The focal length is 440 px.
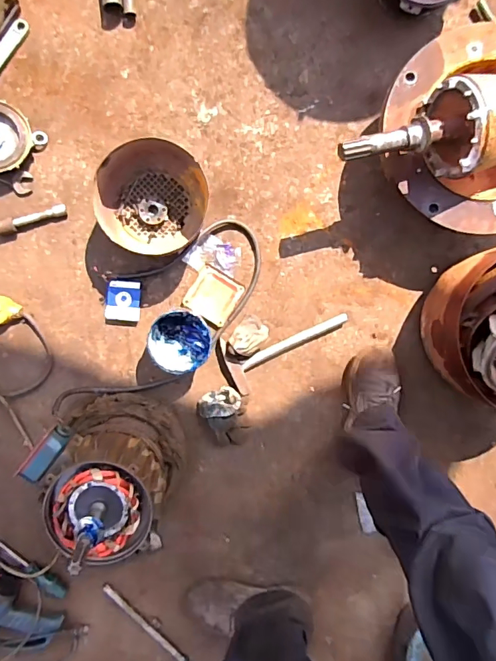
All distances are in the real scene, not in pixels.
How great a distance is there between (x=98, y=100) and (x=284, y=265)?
508 mm

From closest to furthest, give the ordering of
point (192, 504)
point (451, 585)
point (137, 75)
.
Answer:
point (451, 585), point (137, 75), point (192, 504)

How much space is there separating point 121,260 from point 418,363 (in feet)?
2.179

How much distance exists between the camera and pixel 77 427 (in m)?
0.863

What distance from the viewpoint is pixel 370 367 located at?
928 mm

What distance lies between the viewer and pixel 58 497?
0.714m

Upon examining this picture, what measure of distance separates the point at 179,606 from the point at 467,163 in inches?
40.96

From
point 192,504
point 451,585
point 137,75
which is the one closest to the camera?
point 451,585

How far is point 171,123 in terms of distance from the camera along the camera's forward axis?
2.839ft

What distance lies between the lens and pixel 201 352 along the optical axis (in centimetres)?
85.8

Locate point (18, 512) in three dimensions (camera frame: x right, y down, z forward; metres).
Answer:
(-0.516, 0.403, 0.992)

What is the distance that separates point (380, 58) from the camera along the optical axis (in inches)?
34.98

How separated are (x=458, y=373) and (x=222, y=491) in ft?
1.725

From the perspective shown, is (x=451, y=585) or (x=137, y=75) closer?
(x=451, y=585)

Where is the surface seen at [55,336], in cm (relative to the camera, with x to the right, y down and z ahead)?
(-40.3, 1.0, 89.7)

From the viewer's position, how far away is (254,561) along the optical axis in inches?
41.10

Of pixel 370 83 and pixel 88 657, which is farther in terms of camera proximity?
pixel 88 657

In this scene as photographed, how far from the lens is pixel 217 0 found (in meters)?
0.841

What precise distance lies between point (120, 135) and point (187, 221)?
21.9 cm

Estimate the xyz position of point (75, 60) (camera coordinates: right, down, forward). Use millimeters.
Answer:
(-349, -547, 826)

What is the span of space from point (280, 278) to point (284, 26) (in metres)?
0.517

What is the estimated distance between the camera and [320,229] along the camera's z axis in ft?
3.049

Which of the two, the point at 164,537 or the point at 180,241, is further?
the point at 164,537
